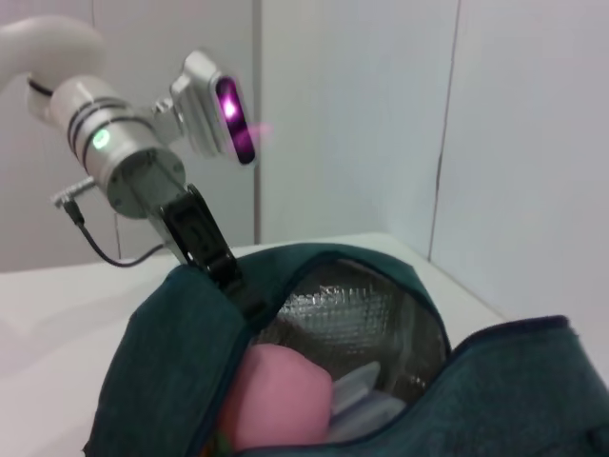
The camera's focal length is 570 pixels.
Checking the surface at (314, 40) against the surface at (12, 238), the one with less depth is the surface at (314, 40).
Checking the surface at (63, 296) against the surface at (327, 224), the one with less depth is the surface at (63, 296).
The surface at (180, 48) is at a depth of 137 cm.
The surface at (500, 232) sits 67 cm from the camera.
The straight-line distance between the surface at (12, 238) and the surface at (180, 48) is 65 cm.
